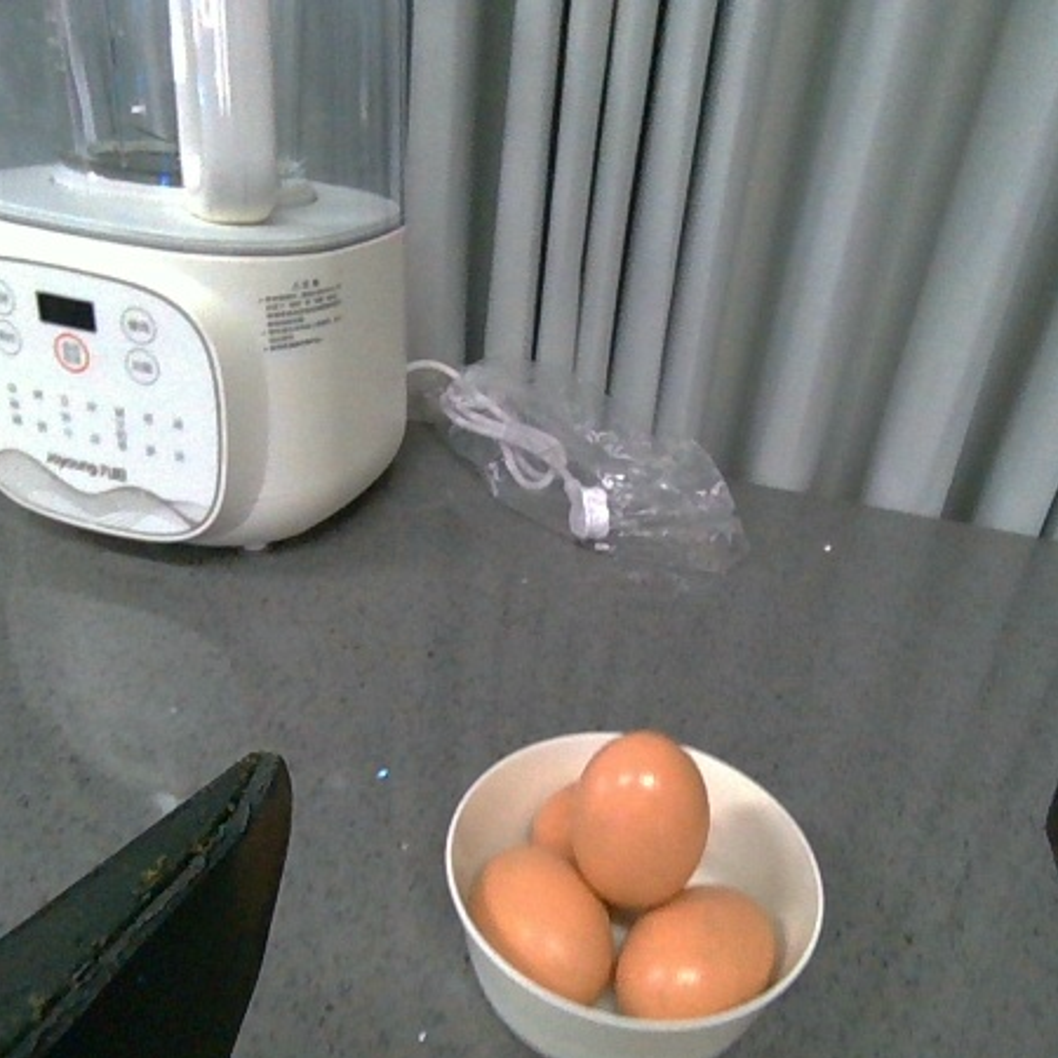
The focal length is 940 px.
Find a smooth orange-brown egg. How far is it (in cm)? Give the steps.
Pixel: (701, 953)
Endpoints: (621, 952), (774, 952)
Size in pixels = 774 - 621 = 153 px
Real size ≈ 4.5 cm
Depth = focal length · real size / size in pixels = 940 · 4.5 / 153 = 27.6 cm
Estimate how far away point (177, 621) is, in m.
0.45
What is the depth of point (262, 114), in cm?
41.4
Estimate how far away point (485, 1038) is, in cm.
28.4
